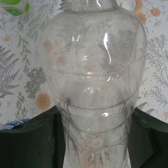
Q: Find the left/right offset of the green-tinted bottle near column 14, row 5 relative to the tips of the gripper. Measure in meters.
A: 0.198 meters to the left
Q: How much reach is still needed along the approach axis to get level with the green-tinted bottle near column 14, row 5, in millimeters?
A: 268 millimeters
